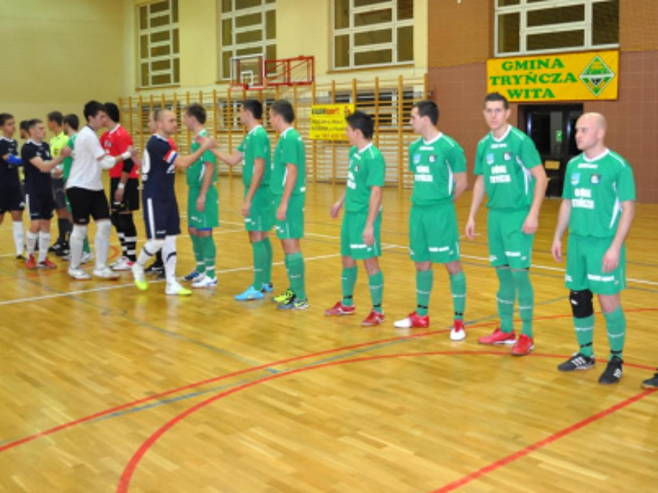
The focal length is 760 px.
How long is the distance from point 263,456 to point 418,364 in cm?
177

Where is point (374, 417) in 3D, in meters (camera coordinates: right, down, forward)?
(0.27, 1.00, 4.49)

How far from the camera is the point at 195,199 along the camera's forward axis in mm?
8332

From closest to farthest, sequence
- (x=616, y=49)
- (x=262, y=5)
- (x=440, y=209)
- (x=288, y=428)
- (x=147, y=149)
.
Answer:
(x=288, y=428)
(x=440, y=209)
(x=147, y=149)
(x=616, y=49)
(x=262, y=5)

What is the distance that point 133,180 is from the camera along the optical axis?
9.47m

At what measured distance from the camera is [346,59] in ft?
74.0

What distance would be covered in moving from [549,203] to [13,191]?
11.5 meters

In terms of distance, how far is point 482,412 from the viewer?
4.48m

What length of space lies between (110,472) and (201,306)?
3673 mm

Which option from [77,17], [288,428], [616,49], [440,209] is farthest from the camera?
[77,17]

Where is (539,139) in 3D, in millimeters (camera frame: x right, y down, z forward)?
(5092, -2583, 17961)

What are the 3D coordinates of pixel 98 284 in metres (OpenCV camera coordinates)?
(-2.53, 0.42, 8.62)

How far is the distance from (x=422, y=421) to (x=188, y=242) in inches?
300

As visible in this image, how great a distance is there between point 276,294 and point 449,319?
6.25 feet

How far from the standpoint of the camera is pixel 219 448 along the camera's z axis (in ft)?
13.5

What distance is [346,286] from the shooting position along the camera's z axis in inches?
270

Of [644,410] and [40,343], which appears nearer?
[644,410]

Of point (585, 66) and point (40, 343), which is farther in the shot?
point (585, 66)

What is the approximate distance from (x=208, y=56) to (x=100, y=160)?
1946 cm

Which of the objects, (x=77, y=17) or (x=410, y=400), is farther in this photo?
(x=77, y=17)

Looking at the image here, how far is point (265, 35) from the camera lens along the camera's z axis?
2509 centimetres

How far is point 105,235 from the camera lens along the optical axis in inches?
349

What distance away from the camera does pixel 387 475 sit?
3705 millimetres
